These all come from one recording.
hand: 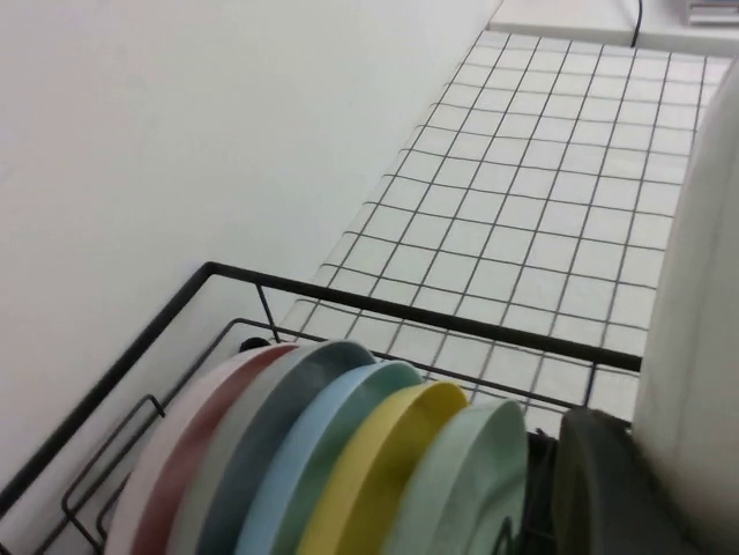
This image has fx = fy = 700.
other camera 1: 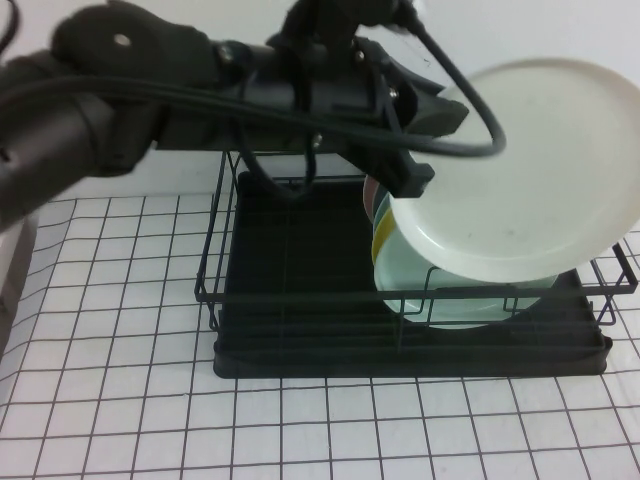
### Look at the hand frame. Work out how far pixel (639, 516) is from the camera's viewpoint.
8.2 cm.

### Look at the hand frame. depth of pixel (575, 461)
10.2 cm.

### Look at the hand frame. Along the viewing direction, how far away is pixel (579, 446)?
10.1 cm.

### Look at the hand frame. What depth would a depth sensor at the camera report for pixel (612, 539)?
7.7 cm.

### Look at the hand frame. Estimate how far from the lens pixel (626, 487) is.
8.8 cm.

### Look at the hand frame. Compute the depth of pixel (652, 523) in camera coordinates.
8.0 cm.

